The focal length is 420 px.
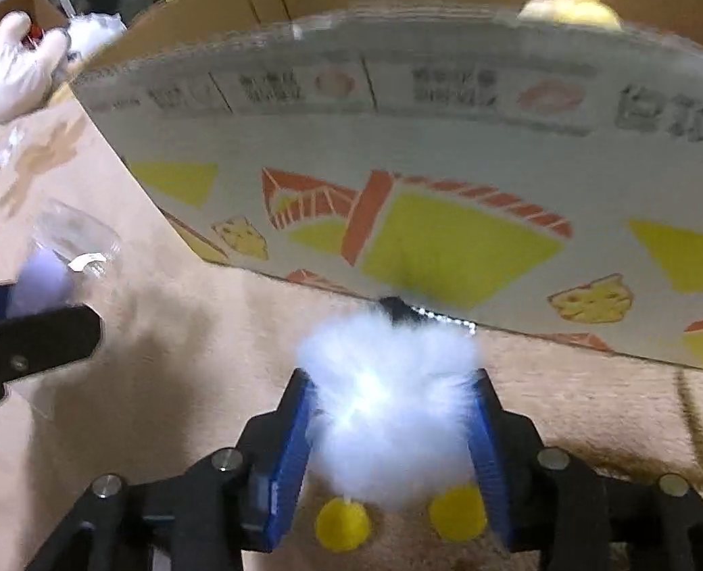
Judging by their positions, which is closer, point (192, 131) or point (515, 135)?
point (515, 135)

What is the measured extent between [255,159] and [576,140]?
0.272 feet

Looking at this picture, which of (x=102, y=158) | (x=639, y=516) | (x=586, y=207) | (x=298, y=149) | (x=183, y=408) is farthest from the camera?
(x=102, y=158)

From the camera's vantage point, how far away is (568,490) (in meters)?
0.06

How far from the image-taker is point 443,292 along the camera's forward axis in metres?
0.13

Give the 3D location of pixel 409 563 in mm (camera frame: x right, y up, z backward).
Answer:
(16, -86, -108)

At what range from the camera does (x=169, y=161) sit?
13.1 cm

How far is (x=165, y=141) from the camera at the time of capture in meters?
0.12

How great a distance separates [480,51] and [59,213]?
6.63 inches

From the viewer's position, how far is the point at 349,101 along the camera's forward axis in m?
0.08

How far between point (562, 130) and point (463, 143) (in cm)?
2.1

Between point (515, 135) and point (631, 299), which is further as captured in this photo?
point (631, 299)

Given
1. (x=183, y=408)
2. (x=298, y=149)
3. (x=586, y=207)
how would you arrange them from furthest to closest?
(x=183, y=408) > (x=298, y=149) > (x=586, y=207)

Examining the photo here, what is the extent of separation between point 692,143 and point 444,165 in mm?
52

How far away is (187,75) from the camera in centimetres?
9.0

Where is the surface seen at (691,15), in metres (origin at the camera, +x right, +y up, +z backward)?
(0.151, 0.123, -0.111)

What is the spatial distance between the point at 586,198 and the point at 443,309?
0.07 m

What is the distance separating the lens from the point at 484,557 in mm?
103

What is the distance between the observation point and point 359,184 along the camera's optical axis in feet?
0.34

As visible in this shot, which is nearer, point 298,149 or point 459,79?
point 459,79

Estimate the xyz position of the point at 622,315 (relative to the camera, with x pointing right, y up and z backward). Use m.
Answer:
(0.078, -0.009, -0.103)

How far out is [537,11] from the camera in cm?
9.7

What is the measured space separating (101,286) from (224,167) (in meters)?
0.15
